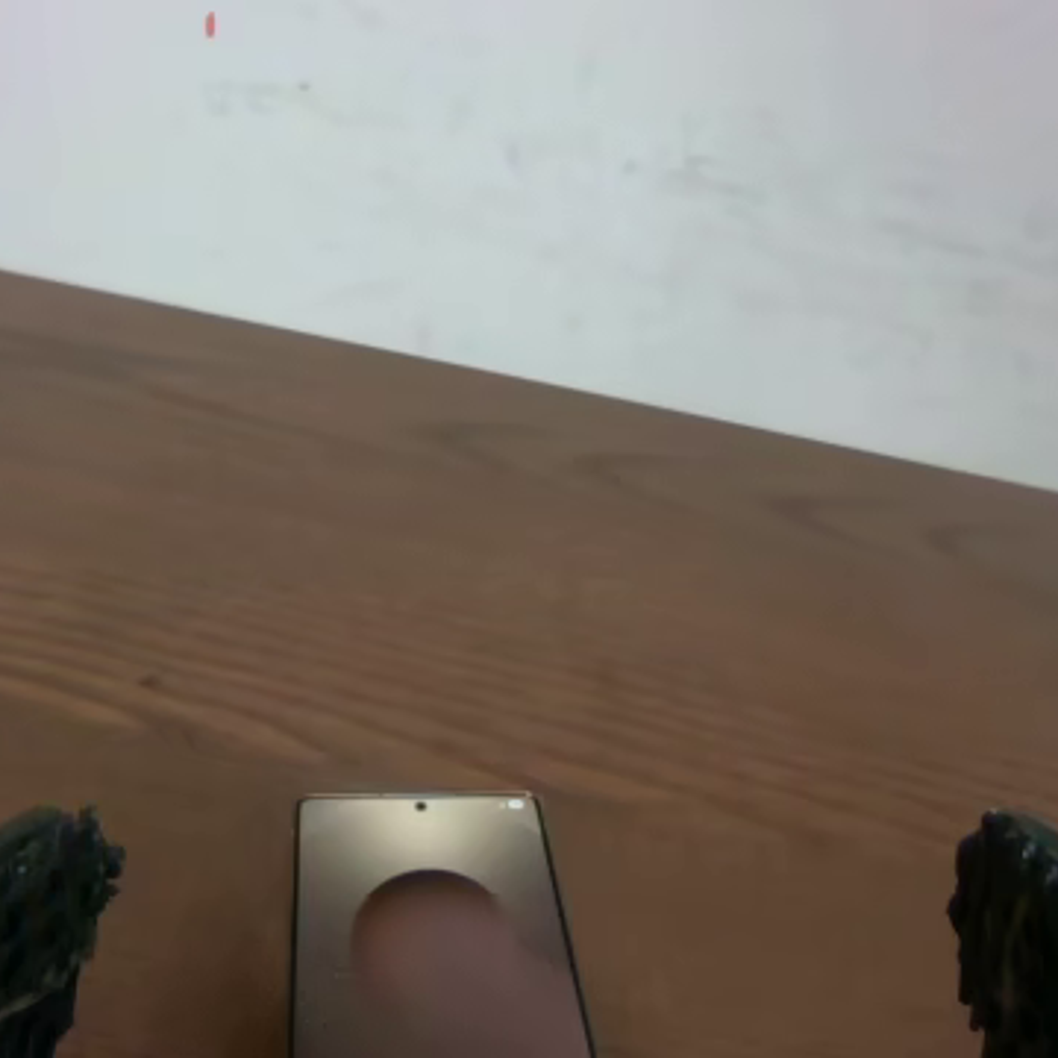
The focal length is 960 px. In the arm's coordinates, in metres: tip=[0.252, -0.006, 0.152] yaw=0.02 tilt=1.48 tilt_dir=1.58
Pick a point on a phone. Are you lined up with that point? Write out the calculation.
Phone: at (430, 944)
Where the gripper would land if lowered vertically: below the image
Gap right in the image ≈ 0.005 m
Gap up in the image ≈ 0.102 m
Image right, in the arm's axes = (cos(yaw), sin(yaw)) = (cos(0.02), sin(0.02)) = (1.000, 0.020)
Image up, in the arm's axes = (-sin(yaw), cos(yaw)) = (-0.020, 1.000)
Move = gap right * image right + gap up * image up = 0.005 * (1.000, 0.020) + 0.102 * (-0.020, 1.000) = (0.003, 0.102) m
New position = tip + move = (0.252, -0.006) + (0.003, 0.102) = (0.255, 0.096) m
Distance to move = sqrt(0.003^2 + 0.102^2) = 0.102 m
Lined up (within 0.02 m)? 0.102 >= 0.02, so no
